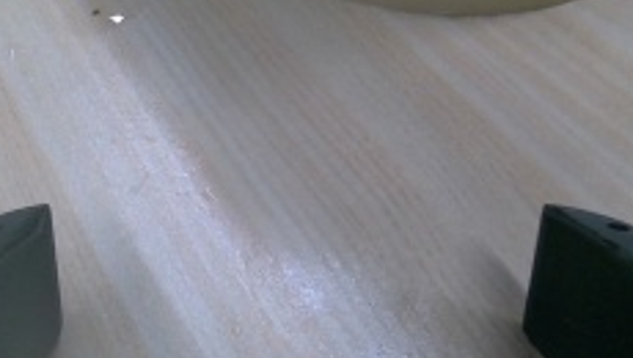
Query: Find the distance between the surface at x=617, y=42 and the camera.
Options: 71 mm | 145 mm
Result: 145 mm
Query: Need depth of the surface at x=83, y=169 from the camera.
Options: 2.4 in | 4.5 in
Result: 4.5 in
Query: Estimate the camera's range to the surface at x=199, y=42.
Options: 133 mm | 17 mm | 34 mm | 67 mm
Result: 133 mm
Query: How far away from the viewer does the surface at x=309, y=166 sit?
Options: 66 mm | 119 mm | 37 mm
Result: 119 mm
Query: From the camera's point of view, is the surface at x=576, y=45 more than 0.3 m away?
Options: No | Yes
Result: No
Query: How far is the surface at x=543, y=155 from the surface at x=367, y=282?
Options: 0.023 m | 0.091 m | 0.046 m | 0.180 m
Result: 0.046 m
